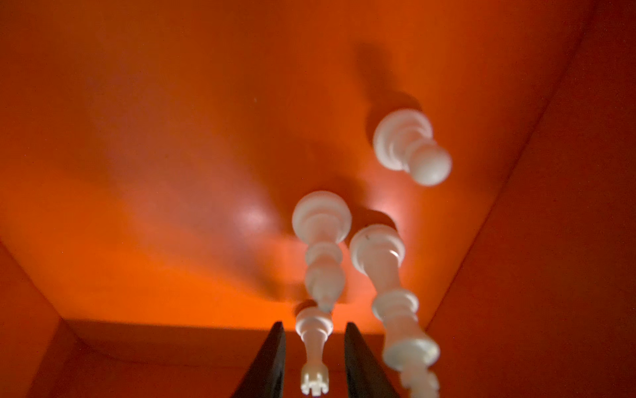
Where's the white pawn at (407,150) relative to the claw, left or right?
To reach the white pawn at (407,150), the hand has to go right.
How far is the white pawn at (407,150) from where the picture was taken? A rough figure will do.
The camera is separated from the white pawn at (407,150) by 0.05 m.
